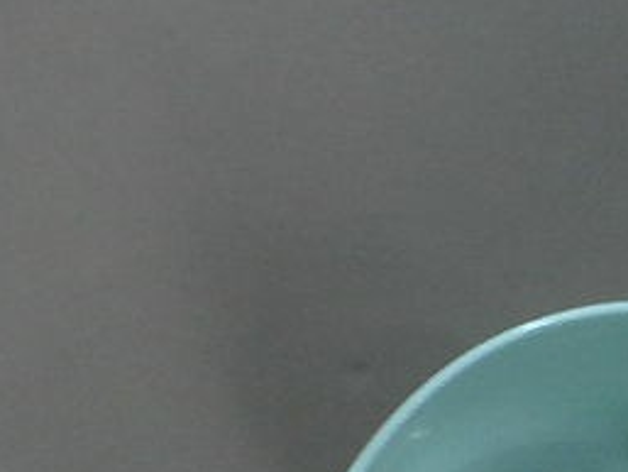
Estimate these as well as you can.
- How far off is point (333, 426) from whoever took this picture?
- It's roughly 8.4 in from the lens.
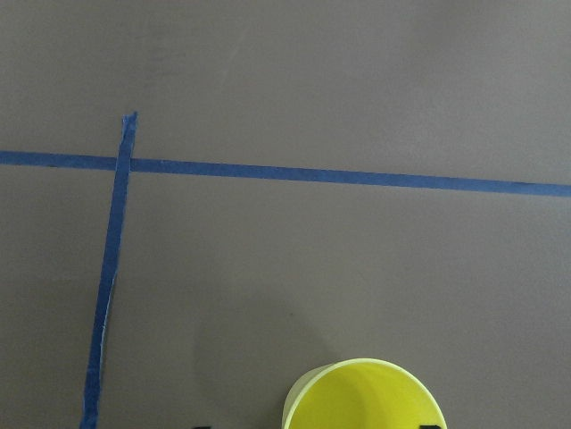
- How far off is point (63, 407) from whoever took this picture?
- It's roughly 9.6 in from the lens.
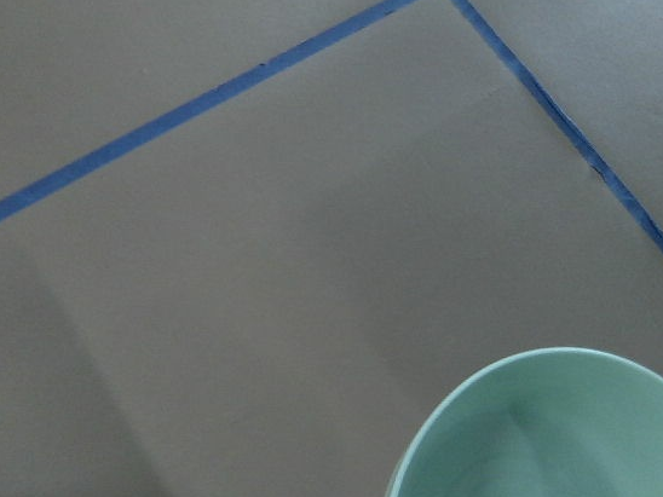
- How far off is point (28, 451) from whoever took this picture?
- It's roughly 10.4 in from the lens.
